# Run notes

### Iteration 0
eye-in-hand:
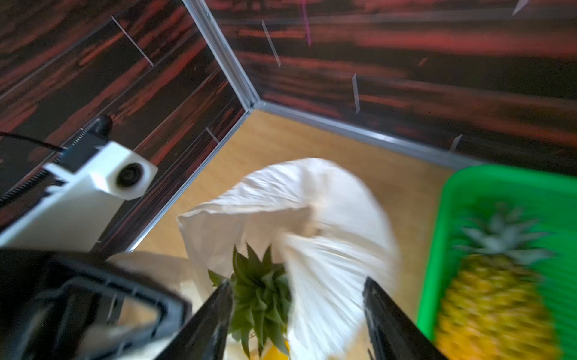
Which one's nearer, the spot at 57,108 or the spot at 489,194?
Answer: spot at 489,194

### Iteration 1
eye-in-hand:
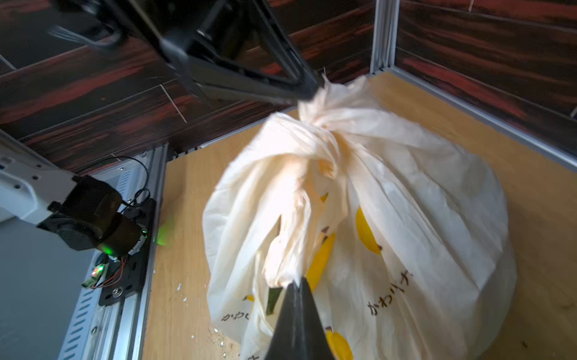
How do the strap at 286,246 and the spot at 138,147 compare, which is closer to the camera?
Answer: strap at 286,246
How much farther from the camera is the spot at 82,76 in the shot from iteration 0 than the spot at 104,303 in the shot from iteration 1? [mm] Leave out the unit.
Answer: 135
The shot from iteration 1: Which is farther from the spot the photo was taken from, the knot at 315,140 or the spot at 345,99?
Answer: spot at 345,99
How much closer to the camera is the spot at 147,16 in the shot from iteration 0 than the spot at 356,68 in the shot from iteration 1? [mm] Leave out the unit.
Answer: 163
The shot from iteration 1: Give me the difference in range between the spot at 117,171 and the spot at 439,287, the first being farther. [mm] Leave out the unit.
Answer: 468
